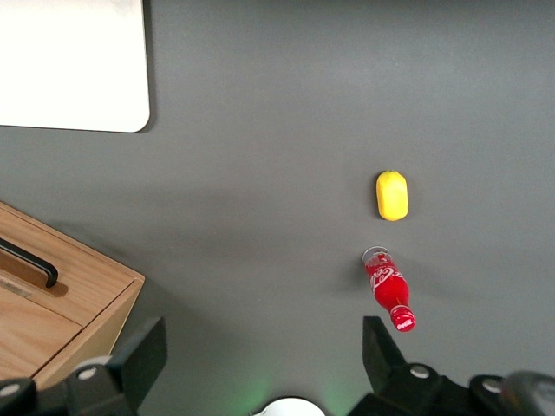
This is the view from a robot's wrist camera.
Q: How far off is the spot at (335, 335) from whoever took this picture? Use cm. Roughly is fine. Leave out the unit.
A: 65
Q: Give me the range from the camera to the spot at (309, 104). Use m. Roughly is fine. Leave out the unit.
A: 0.53
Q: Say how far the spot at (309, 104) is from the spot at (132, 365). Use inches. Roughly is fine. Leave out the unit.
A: 19
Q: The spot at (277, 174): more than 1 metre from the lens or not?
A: no
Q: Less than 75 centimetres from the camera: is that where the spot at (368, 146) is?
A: yes
